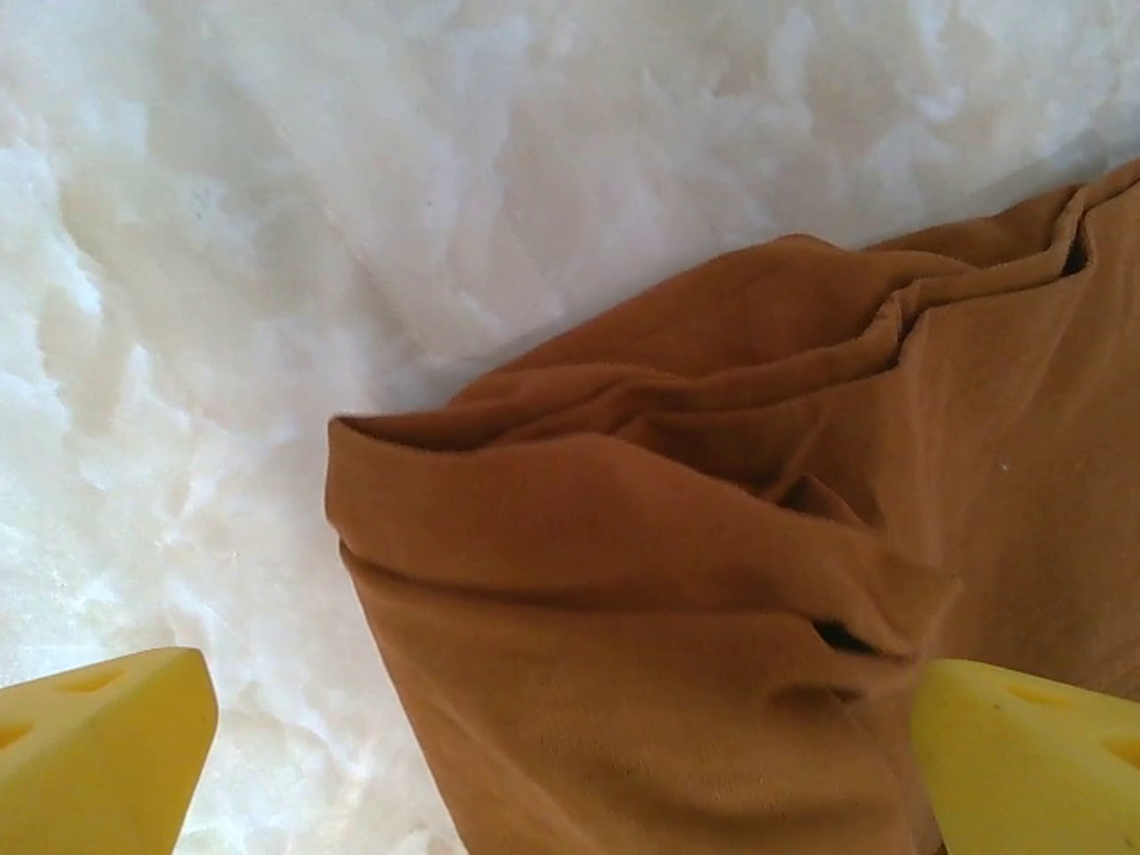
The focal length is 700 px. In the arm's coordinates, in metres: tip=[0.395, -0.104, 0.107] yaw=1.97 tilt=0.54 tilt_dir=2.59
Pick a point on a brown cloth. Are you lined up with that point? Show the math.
Brown cloth: pixel (663, 570)
Where the gripper would land: (417, 533)
Offset right in the picture ≈ 0.058 m
Offset up in the picture ≈ -0.012 m
Picture right, in the arm's axes = (cos(yaw), sin(yaw)) = (cos(1.97), sin(1.97)) = (-0.389, 0.921)
Picture up, in the arm's axes = (-sin(yaw), cos(yaw)) = (-0.921, -0.389)
Move = offset right × picture right + offset up × picture up = 0.058 × (-0.389, 0.921) + (-0.012) × (-0.921, -0.389) = (-0.012, 0.058) m
Target = tip + move = (0.395, -0.104) + (-0.012, 0.058) = (0.383, -0.046) m
Distance to move = √((-0.012)² + 0.058²) = 0.059 m
Lined up (within 0.02 m)? 0.059 ≥ 0.02, so no
